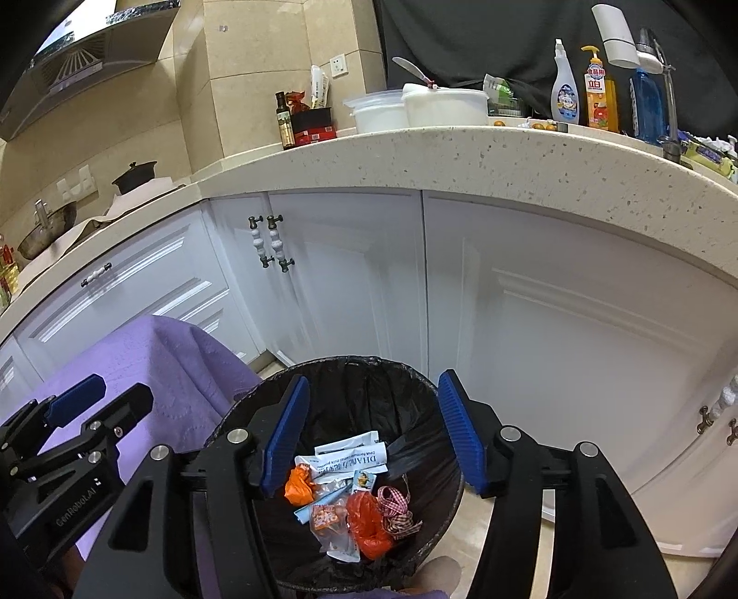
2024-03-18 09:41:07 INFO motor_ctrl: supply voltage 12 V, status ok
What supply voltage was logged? The logged supply voltage was 12 V.
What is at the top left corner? A range hood.
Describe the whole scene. A bin lined with a black bag stands on a kitchen floor with some wrappers and other litter inside. Black gripper arms with blue pads reach in from the bottom of the view. Behind them are white cabinets and a pale speckled counter holding bottles and tubs.
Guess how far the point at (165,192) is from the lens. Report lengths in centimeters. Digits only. 67.8
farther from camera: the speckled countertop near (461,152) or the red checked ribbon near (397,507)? red checked ribbon
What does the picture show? A kitchen with white cabinets, seen from above a black-lined trash bin with gripper jaws in the foreground.
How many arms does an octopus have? An octopus has eight arms.
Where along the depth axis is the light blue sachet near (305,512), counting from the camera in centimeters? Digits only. 27.7
